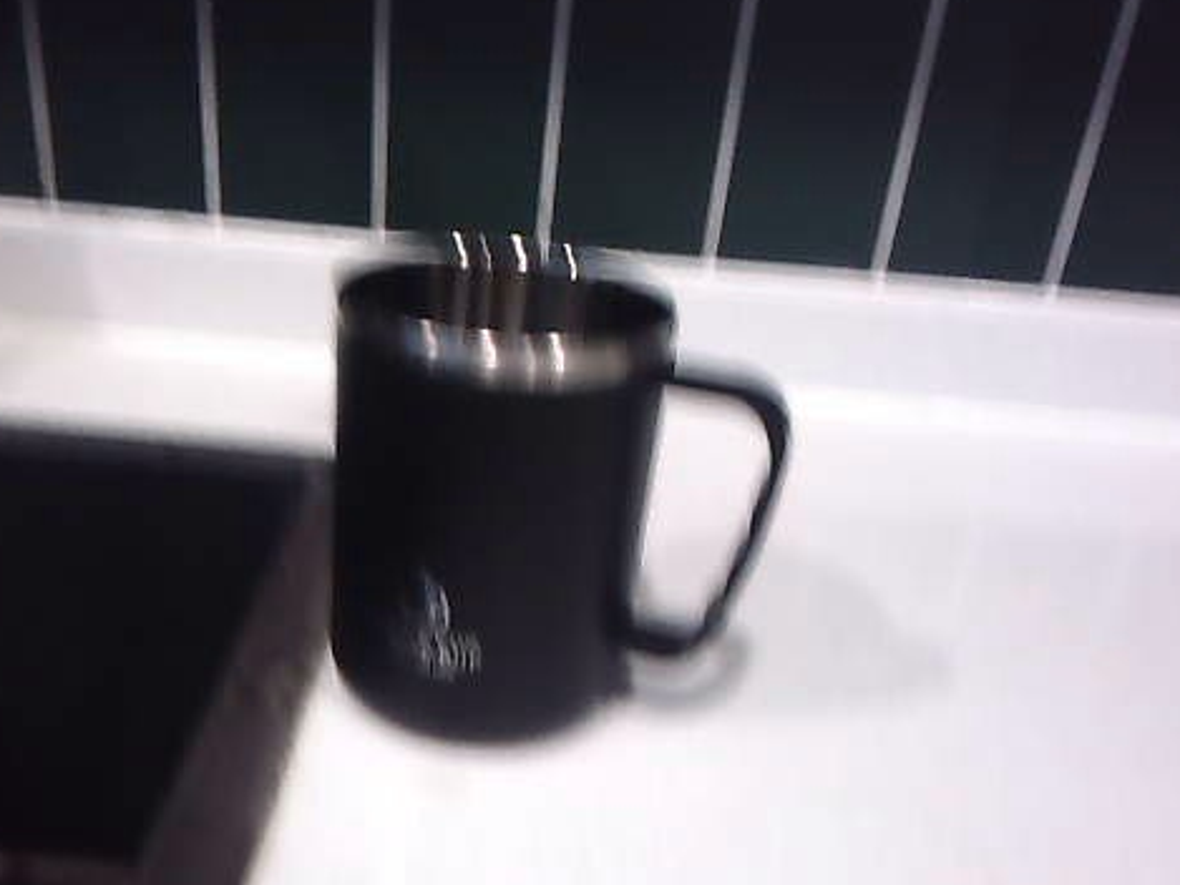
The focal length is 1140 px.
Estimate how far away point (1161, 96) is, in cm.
48.2
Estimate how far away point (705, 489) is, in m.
0.45
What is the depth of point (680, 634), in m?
0.30
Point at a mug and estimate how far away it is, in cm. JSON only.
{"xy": [504, 370], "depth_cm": 24.8}
